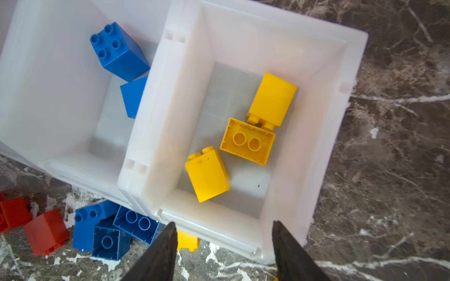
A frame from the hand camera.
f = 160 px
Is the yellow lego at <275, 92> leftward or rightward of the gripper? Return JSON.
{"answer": "right"}
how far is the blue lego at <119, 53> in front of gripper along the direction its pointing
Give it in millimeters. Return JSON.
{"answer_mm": 111}
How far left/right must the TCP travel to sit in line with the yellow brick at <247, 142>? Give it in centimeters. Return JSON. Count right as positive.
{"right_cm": 2.6}
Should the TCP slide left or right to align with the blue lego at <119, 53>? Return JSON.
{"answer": "left"}
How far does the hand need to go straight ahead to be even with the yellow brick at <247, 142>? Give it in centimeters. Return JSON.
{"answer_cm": 8.1}
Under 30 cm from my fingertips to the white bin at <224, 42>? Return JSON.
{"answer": true}
